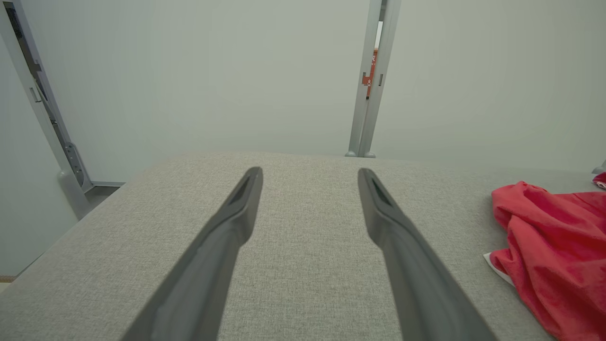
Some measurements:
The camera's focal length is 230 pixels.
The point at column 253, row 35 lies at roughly 0.64 m from the camera.
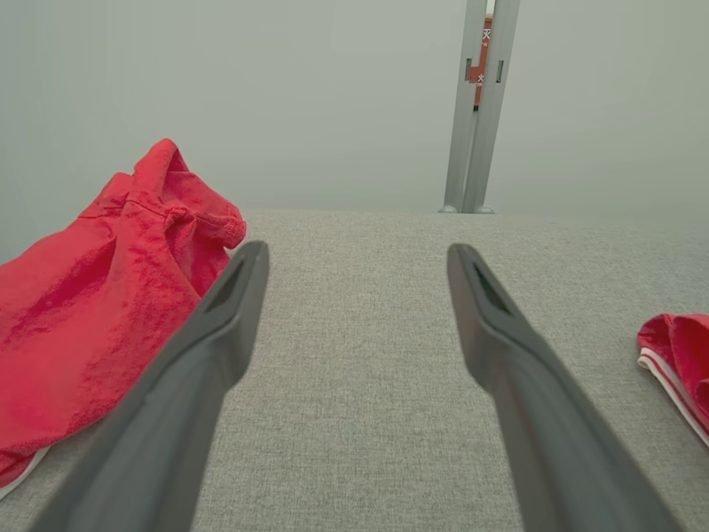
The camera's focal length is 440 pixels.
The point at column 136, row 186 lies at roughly 0.26 m from the camera.
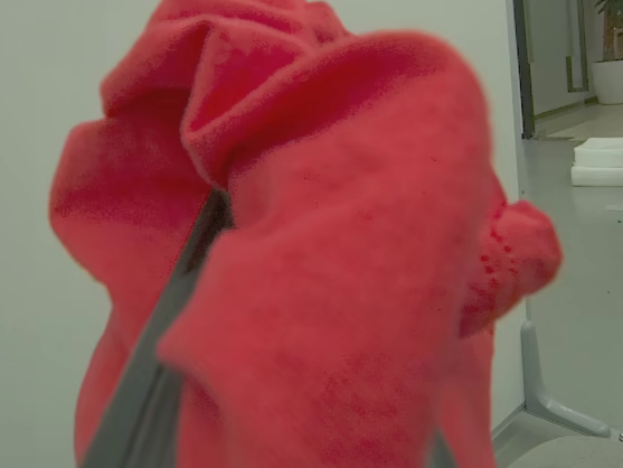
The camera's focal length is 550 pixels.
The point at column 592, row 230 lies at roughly 2.60 m from the camera.
